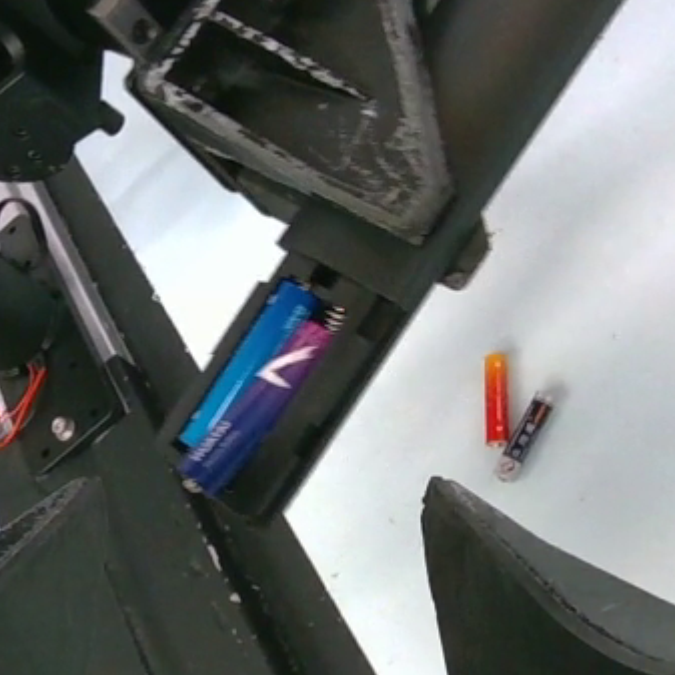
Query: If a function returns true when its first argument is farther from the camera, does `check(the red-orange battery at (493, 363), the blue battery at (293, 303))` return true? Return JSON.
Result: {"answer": "yes"}
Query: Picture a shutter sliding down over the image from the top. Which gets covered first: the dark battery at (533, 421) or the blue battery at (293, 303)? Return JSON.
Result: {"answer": "the blue battery"}
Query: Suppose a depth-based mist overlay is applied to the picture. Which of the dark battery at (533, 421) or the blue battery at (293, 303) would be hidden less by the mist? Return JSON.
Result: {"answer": "the blue battery"}
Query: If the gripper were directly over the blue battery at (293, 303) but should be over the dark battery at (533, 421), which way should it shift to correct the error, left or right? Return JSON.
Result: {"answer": "right"}
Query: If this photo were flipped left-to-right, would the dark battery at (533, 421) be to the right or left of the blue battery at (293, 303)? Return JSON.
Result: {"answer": "left"}
